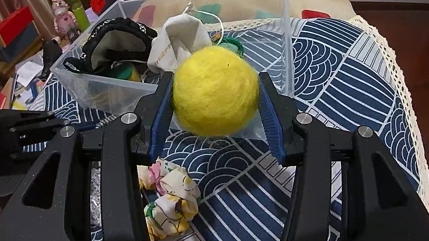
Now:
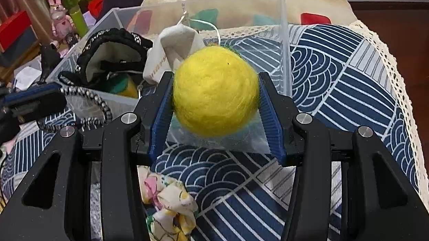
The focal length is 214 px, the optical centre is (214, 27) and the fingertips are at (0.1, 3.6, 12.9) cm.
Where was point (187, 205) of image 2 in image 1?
[189, 190]
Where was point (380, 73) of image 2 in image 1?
[379, 64]
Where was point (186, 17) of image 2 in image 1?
[191, 8]
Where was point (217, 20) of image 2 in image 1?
[220, 14]
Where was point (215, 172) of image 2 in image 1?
[217, 159]
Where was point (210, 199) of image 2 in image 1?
[212, 186]
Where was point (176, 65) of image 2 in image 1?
[180, 54]
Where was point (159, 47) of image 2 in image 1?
[164, 36]
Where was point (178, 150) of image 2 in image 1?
[181, 137]
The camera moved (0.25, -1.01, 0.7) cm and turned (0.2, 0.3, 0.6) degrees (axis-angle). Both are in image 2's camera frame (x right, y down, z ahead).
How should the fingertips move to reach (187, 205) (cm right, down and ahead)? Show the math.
Match in image 1: (189, 190)
Lens distortion: too large to triangulate
Depth ≈ 11.5 cm
Right of the camera ≈ -2.0 cm
Down from the camera ≈ 13.1 cm
Offset = (right, down, depth) − fingertips = (-2.0, 13.1, 11.5) − (0.1, 3.6, 12.9) = (-2.1, 9.5, -1.4) cm
Between the fingers? no
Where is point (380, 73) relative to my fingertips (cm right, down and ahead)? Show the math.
Match in image 1: (379, 64)
Lens distortion: too large to triangulate
Depth ≈ 17.8 cm
Right of the camera ≈ 18.3 cm
Down from the camera ≈ 5.1 cm
Offset = (right, down, depth) − fingertips = (18.3, 5.1, 17.8) − (0.1, 3.6, 12.9) = (18.2, 1.5, 4.9) cm
Between the fingers? no
